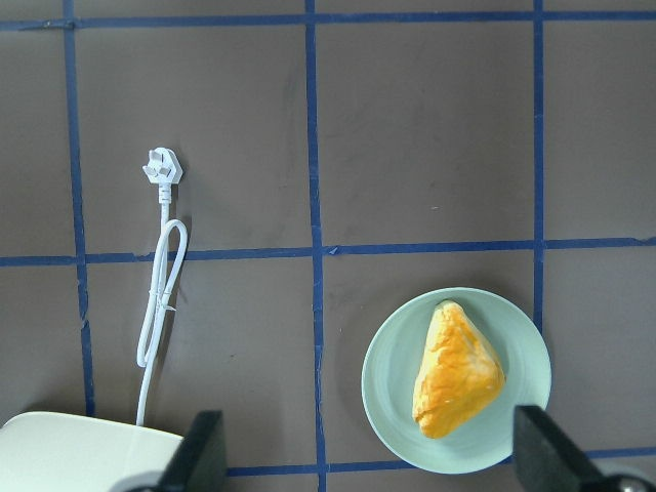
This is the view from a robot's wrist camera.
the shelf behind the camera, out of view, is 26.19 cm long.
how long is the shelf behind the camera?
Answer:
the shelf is 26.19 cm long.
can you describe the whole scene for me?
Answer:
a dark grey-brown surface is marked into a grid with blue lines that look like tape. a golden-brown pastry-like item sits on a pale green plate towards the lower right, and a white cable with a plug lies bundled on the left. part of a smooth white object shows in the bottom left corner, and dark gripper fingers poke in along the bottom edge.
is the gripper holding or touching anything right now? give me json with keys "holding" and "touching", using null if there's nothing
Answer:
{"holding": null, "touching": null}
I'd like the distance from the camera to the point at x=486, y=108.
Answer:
19.6 inches.
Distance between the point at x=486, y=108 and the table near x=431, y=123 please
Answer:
2.4 inches.
